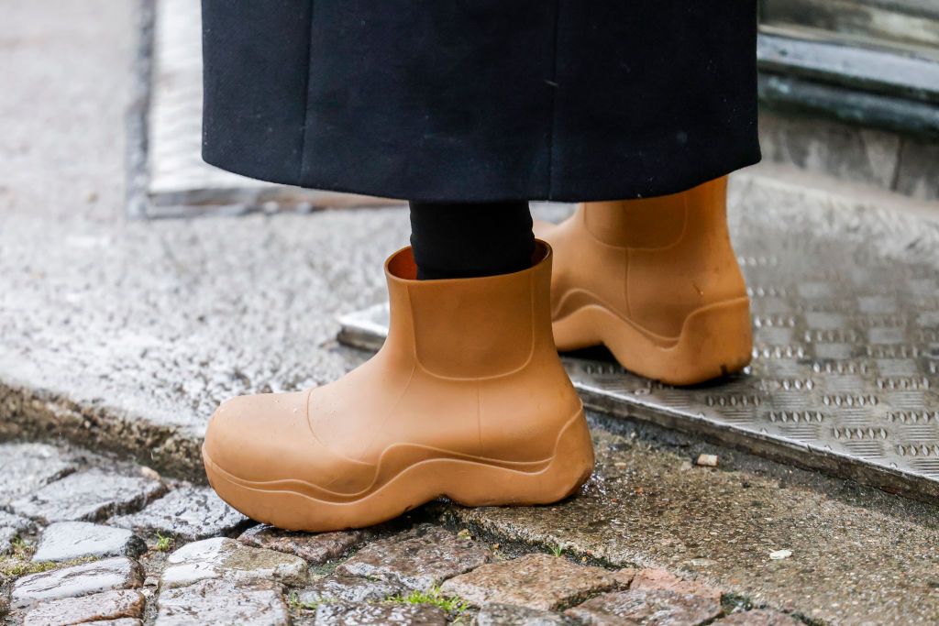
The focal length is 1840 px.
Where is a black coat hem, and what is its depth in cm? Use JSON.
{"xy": [480, 194], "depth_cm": 132.2}
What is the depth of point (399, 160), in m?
1.33
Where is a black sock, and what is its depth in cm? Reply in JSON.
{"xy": [470, 238], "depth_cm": 144.8}
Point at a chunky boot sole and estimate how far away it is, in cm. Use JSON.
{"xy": [414, 485], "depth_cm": 150.2}
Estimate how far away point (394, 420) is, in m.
1.49
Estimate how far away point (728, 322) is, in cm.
166.6
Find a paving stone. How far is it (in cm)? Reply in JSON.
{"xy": [531, 582], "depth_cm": 142.3}
